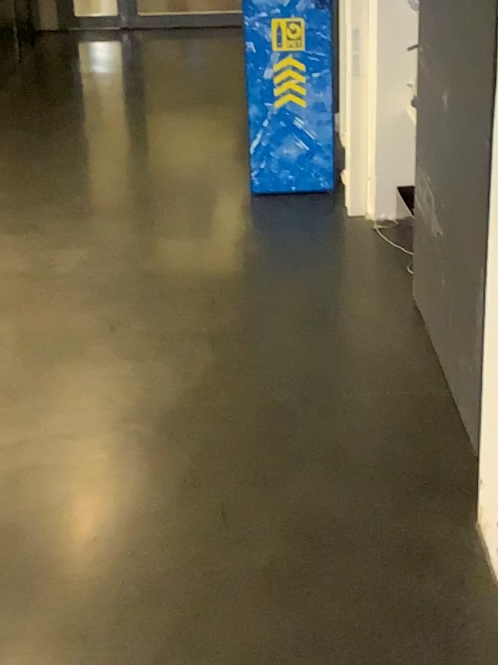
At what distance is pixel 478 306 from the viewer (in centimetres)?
267

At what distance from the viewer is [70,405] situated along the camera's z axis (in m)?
3.25

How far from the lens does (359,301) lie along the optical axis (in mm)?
3808

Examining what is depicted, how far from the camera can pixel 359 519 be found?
2.71 meters

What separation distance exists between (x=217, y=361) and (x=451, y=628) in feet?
4.34

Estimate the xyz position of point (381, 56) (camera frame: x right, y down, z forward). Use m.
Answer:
(0.50, -1.06, 4.35)

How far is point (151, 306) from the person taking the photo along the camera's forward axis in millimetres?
3817

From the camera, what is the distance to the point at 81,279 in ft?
13.2

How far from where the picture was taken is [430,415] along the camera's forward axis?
314 cm

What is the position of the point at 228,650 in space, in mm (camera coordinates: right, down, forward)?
(-39, 619, 2334)

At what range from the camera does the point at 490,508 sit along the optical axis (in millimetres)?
2535

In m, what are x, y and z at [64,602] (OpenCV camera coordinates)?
(-0.38, 0.56, 2.49)

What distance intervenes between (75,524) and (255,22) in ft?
8.21

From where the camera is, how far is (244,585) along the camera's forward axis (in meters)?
2.51
